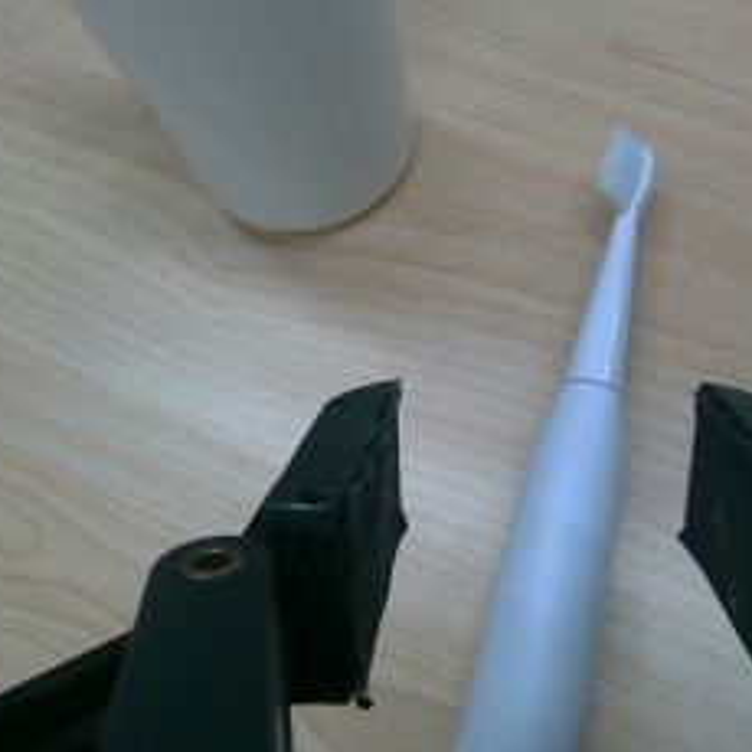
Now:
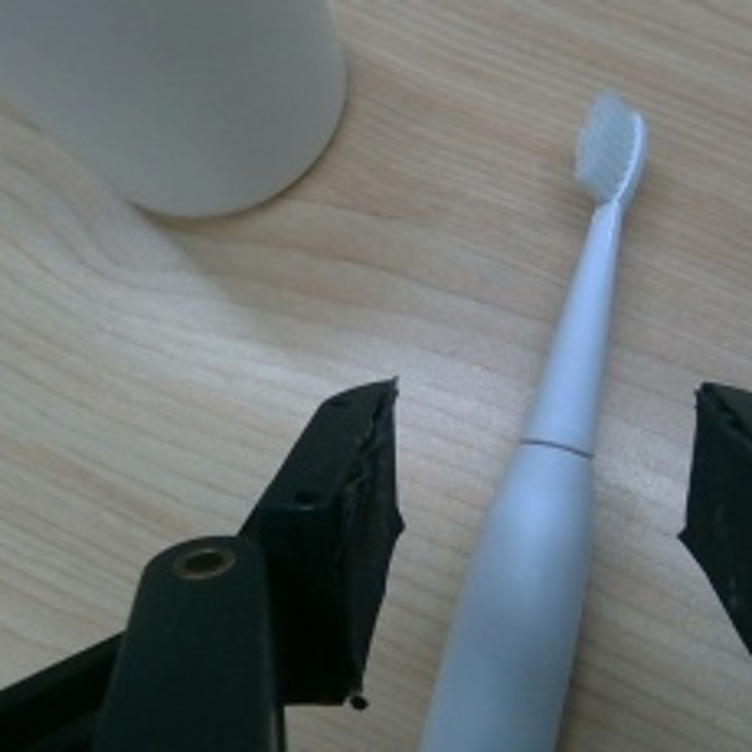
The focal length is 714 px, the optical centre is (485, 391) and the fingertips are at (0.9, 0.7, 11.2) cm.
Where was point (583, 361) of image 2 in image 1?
[611, 324]
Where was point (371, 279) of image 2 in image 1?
[433, 278]
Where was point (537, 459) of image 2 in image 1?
[578, 395]
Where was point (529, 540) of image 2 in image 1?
[568, 487]
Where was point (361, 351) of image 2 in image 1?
[425, 331]
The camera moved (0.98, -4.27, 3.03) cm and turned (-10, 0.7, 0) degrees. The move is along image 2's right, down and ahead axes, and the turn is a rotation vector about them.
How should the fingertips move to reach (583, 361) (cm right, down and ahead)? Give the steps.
In image 1: (611, 324)
Lens distortion: small
Without the rotation = (611, 324) rotated by (10, -0.7, 0) degrees = (606, 195)
Parallax in y = 195 − 361 = -166 px
Pixels from centre = 195 − 391 = -196 px
Depth = (focal length × move down − pixels from centre × move ahead) ÷ parallax = (714 × (-4.27) − (-196) × 3.03) ÷ (-166) = (-3048.78 − (-593.88)) ÷ (-166) = -2454.9 ÷ (-166) = 14.8 cm
Right of the camera = (x − centre x) × depth ÷ focal length = (583 − 485) × 14.8 ÷ 714 = 2.0 cm
Down from the camera = (y − centre y) × depth ÷ focal length = (361 − 391) × 14.8 ÷ 714 = -0.6 cm
Offset = (right, down, depth) − fingertips = (2.0, -0.6, 14.8) − (0.9, 0.7, 11.2) = (1.1, -1.3, 3.6) cm
If I closed now, would that point be between the fingertips? no
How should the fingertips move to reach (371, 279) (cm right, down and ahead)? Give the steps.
In image 1: (433, 278)
Lens distortion: small
Without the rotation = (433, 278) rotated by (10, -0.7, 0) degrees = (422, 145)
Parallax in y = 145 − 279 = -134 px
Pixels from centre = 145 − 391 = -246 px
Depth = (focal length × move down − pixels from centre × move ahead) ÷ parallax = (714 × (-4.27) − (-246) × 3.03) ÷ (-134) = (-3048.78 − (-745.38)) ÷ (-134) = -2303.4 ÷ (-134) = 17.2 cm
Right of the camera = (x − centre x) × depth ÷ focal length = (371 − 485) × 17.2 ÷ 714 = -2.7 cm
Down from the camera = (y − centre y) × depth ÷ focal length = (279 − 391) × 17.2 ÷ 714 = -2.7 cm
Offset = (right, down, depth) − fingertips = (-2.7, -2.7, 17.2) − (0.9, 0.7, 11.2) = (-3.6, -3.4, 6.0) cm
If I closed now, would that point be between the fingertips? no
